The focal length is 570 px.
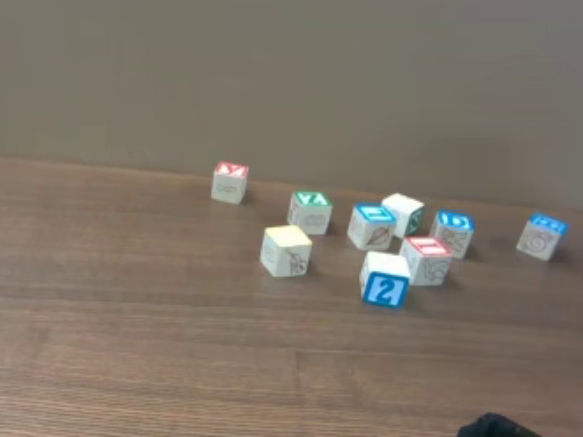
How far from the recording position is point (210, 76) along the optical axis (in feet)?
1.89

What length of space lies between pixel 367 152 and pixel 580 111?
0.22 metres

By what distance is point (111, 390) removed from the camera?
1.041 ft

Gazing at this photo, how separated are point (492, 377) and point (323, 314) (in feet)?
0.39

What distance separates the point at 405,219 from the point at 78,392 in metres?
0.35

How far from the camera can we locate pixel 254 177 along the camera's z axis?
0.63 metres

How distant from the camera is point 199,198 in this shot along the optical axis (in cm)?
56.5

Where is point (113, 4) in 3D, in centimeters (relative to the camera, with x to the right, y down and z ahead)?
(-16.9, -20.4, 53.1)

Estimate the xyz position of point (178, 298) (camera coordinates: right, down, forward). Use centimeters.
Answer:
(-8.3, 5.9, 40.9)

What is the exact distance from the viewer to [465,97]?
62.6 centimetres

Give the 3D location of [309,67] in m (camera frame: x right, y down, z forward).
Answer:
(0.015, -0.150, 0.588)

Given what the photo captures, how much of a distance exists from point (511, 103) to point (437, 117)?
7.4 centimetres

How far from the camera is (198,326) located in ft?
1.27

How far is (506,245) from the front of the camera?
599 millimetres

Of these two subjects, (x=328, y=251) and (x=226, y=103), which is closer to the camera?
(x=328, y=251)

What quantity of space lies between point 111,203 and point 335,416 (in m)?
0.30

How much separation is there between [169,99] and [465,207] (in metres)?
0.34

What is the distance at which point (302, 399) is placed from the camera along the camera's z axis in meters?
0.35

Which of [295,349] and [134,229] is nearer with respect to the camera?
[295,349]

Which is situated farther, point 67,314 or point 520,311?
point 520,311

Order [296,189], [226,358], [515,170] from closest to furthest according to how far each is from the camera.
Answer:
[226,358], [296,189], [515,170]

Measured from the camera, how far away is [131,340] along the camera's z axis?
0.36 m

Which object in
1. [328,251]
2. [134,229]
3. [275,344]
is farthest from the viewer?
[328,251]
